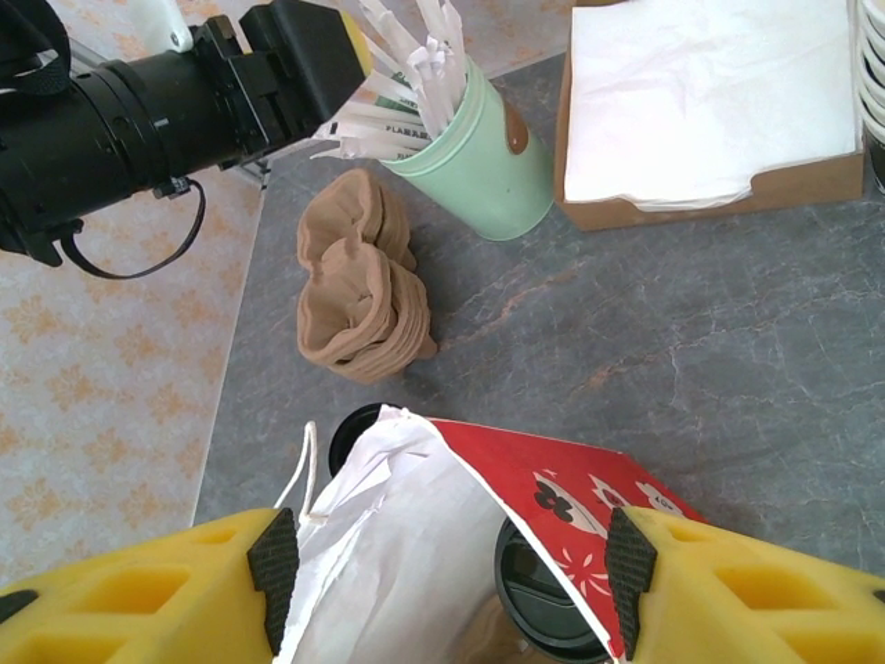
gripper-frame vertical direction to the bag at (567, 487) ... down
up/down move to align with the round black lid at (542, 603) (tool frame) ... 0.18 metres down
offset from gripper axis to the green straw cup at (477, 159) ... 0.02 metres right and 0.00 metres up
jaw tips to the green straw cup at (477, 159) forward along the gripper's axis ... 0.38 metres
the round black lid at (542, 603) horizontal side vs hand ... right
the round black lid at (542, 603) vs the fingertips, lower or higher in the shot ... lower
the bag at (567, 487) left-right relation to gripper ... right
